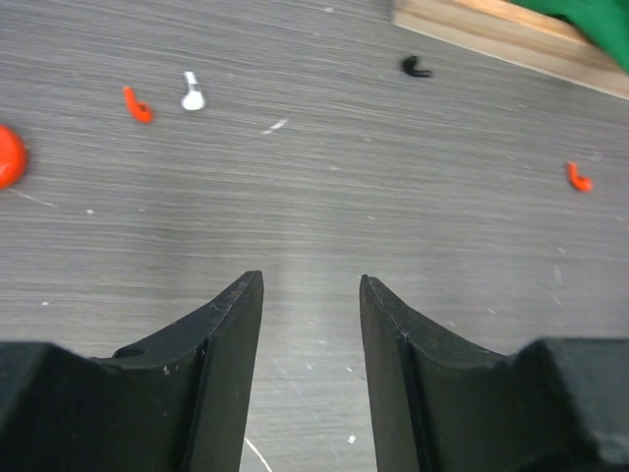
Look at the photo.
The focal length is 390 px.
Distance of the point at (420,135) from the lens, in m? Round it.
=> 0.36 metres or so.
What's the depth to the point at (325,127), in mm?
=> It's 336 millimetres away.
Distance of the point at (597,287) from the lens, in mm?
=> The camera is 392 millimetres from the point at (597,287).
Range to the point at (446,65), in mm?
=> Somewhere near 369 millimetres.
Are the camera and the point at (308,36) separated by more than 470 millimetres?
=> Nope.
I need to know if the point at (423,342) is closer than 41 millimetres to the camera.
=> Nope.
